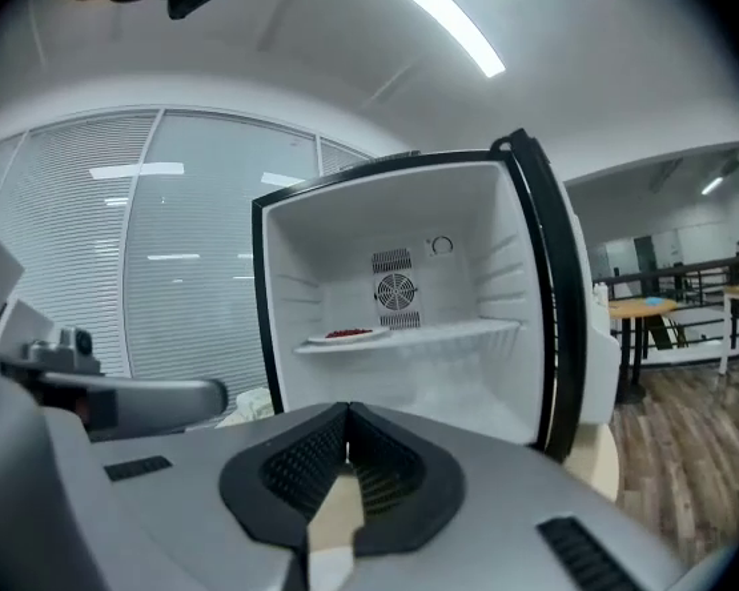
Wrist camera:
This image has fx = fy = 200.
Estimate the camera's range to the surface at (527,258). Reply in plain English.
Measured from the camera, the surface at (527,258) is 239 mm away.
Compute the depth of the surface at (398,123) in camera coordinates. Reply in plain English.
The scene depth at the surface at (398,123) is 2182 mm.
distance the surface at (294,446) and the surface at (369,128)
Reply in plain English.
A string stretched from the surface at (294,446) to the surface at (369,128) would measure 2519 mm.
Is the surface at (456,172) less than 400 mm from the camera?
yes
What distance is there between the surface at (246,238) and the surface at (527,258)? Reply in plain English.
Measured in 3D, the distance from the surface at (246,238) to the surface at (527,258) is 1152 mm.
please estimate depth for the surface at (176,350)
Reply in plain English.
Seen from the camera, the surface at (176,350) lies at a depth of 657 mm.
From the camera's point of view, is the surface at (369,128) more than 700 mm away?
yes
